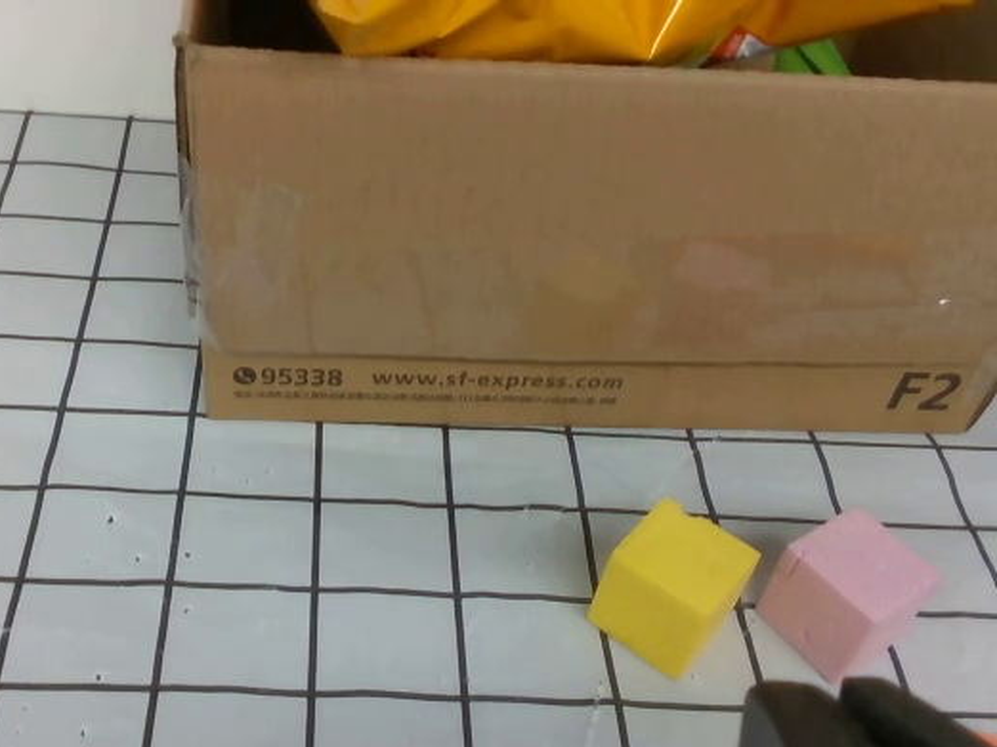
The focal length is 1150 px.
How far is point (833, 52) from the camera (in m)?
0.47
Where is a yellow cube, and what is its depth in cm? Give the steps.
Location: (680, 572)
Endpoints: (626, 647), (713, 523)
Span in the image = √((713 - 626)² + (647 - 523)²) = 151 px
Actual span ≈ 5.0 cm
Distance from the camera = focal length · actual span / span in the image = 1150 · 5.0 / 151 = 38.1 cm
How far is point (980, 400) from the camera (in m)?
0.46
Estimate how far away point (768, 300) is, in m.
0.41
